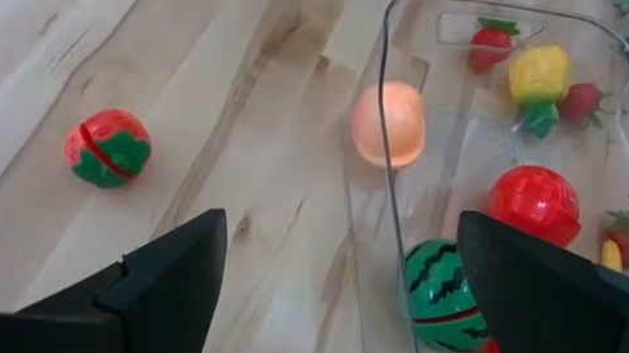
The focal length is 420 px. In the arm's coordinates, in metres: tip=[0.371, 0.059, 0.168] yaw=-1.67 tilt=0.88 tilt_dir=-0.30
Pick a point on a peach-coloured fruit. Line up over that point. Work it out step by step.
Peach-coloured fruit: pixel (388, 123)
Going straight down, the gripper lands at: (260, 316)
Gap right in the image ≈ 0.070 m
Gap up in the image ≈ 0.114 m
Image right, in the arm's axes = (cos(yaw), sin(yaw)) = (cos(-1.67), sin(-1.67)) = (-0.099, -0.995)
Image up, in the arm's axes = (-sin(yaw), cos(yaw)) = (0.995, -0.099)
Move = gap right × image right + gap up × image up = 0.070 × (-0.099, -0.995) + 0.114 × (0.995, -0.099) = (0.106, -0.081) m
Target = tip + move = (0.371, 0.059) + (0.106, -0.081) = (0.477, -0.022) m
Length of the move = √(0.106² + (-0.081)²) = 0.133 m
Already lined up (within 0.02 m)? 0.133 ≥ 0.02, so no
